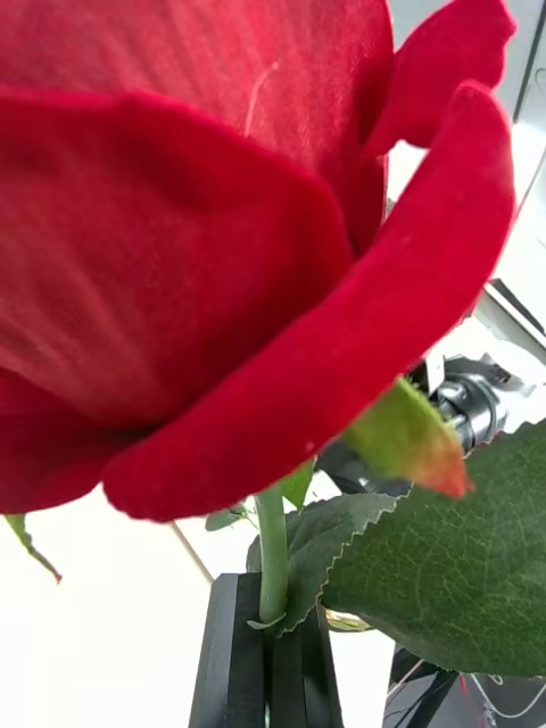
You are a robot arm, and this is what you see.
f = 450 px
**Let me know the depth of point (x=109, y=603). In centimeters, please. Just the number.**
43.9

**Is point (x=379, y=706) nearer to the camera than point (x=110, y=667), or the other way round?**
point (x=110, y=667)

**Checking: how far is point (x=106, y=568) from my camera right now, in centimeters? Just the number.**
46.5

